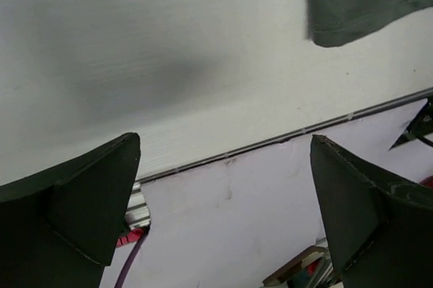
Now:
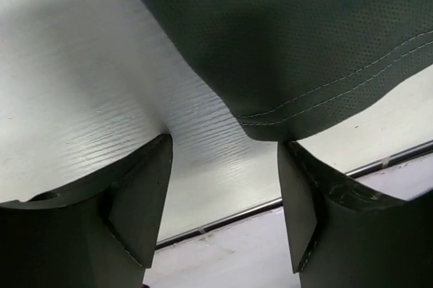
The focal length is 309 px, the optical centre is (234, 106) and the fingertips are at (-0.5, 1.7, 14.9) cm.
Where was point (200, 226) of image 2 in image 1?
[228, 151]
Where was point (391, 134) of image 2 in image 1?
[360, 88]
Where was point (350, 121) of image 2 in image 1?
[345, 67]
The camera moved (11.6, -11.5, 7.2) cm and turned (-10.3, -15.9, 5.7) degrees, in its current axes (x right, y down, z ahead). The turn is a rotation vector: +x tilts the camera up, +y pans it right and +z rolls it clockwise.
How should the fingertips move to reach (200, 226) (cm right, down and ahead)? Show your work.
Match in image 1: (228, 151)
Lens distortion: small
Corrected for the turn = (228, 151) rotated by (10.3, 15.9, -5.7) degrees = (317, 91)
Shift in y = 91 − 226 = -135 px
Pixels from centre = 91 − 106 = -15 px
Depth = (focal length × move down − pixels from centre × move ahead) ÷ shift = (309 × (-11.5) − (-15) × 7.2) ÷ (-135) = (-3553.5 − (-108)) ÷ (-135) = -3445.5 ÷ (-135) = 25.5 cm
Right of the camera = (x − centre x) × depth ÷ focal length = (200 − 234) × 25.5 ÷ 309 = -2.8 cm
Down from the camera = (y − centre y) × depth ÷ focal length = (226 − 106) × 25.5 ÷ 309 = 9.9 cm
Offset = (right, down, depth) − fingertips = (-2.8, 9.9, 25.5) − (-0.5, 1.7, 14.9) = (-2.3, 8.2, 10.6) cm
Between the fingers? no
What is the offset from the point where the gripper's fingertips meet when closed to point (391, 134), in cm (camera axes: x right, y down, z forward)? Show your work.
Match in image 1: (360, 88)
Lens distortion: small
Corrected for the turn = (360, 88) rotated by (10.3, 15.9, -5.7) degrees = (477, 2)
Shift in y = 2 − 134 = -132 px
Pixels from centre = 2 − 106 = -104 px
Depth = (focal length × move down − pixels from centre × move ahead) ÷ shift = (309 × (-11.5) − (-104) × 7.2) ÷ (-132) = (-3553.5 − (-748.8)) ÷ (-132) = -2804.7 ÷ (-132) = 21.2 cm
Right of the camera = (x − centre x) × depth ÷ focal length = (391 − 234) × 21.2 ÷ 309 = 10.8 cm
Down from the camera = (y − centre y) × depth ÷ focal length = (134 − 106) × 21.2 ÷ 309 = 1.9 cm
Offset = (right, down, depth) − fingertips = (10.8, 1.9, 21.2) − (-0.5, 1.7, 14.9) = (11.3, 0.2, 6.3) cm
Between the fingers? no
